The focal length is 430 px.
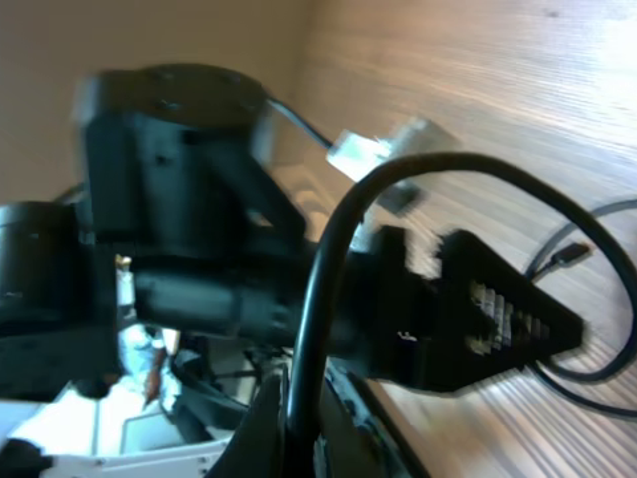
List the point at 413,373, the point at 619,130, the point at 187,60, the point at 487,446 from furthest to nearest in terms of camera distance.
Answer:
the point at 187,60, the point at 487,446, the point at 619,130, the point at 413,373

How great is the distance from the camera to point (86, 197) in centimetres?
15.8

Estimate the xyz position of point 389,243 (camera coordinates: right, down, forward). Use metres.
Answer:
(0.030, 0.002, 0.185)

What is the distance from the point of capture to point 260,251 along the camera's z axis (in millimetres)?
197

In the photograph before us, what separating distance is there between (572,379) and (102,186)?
1.129ft

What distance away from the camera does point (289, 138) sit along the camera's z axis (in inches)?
31.92

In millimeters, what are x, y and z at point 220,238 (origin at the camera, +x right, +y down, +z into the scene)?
(-40, 0, 177)

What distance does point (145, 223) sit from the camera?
0.169 metres

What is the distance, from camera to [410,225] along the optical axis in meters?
0.498

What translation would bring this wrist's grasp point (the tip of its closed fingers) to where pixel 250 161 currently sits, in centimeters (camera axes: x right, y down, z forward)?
(-2.1, -6.4, 6.4)

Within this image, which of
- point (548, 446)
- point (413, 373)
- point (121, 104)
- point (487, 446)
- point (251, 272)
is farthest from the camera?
point (487, 446)

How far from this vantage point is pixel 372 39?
0.584 meters

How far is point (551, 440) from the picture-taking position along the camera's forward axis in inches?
13.48

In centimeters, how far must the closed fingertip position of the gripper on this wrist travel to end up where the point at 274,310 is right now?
9.8

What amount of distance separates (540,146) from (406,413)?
314mm

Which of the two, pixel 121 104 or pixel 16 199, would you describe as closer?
pixel 121 104

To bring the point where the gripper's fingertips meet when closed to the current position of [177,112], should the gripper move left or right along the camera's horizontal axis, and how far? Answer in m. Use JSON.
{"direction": "left", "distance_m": 0.044}

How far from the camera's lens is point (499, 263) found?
18.0cm

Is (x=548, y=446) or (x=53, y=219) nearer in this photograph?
(x=53, y=219)

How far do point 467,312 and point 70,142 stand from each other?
770mm

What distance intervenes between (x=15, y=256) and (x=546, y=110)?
38.1 centimetres

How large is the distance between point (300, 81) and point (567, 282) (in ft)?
1.933

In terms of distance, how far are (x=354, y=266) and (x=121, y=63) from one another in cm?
68.5

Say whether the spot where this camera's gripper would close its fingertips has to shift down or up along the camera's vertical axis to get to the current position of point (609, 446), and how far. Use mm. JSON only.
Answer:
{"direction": "down", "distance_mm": 110}

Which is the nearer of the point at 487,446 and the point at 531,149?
the point at 531,149

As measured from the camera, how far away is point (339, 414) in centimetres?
7.2

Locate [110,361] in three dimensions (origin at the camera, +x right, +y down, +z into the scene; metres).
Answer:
(-0.090, 0.053, 0.182)
